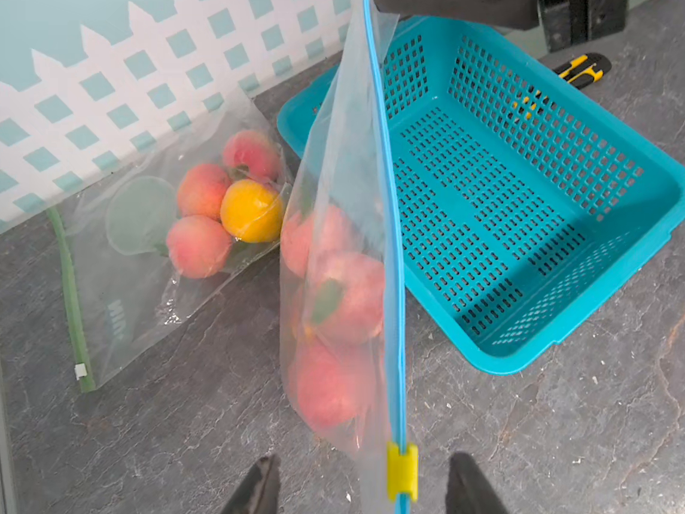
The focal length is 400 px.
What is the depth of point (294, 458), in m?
0.401
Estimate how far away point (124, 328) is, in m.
0.472
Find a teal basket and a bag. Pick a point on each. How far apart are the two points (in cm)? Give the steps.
Teal basket: at (544, 200), depth ≈ 48.4 cm
Bag: at (145, 285), depth ≈ 49.3 cm
Offset in the image plane ≈ 49.4 cm
Depth offset = 49.3 - 48.4 = 0.9 cm
Straight-line distance = √(offset in the image plane² + depth offset²) = √(49.4² + 0.9²) = 49.4 cm
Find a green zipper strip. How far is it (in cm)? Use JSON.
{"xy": [53, 213], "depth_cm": 55.3}
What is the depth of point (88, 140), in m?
0.564
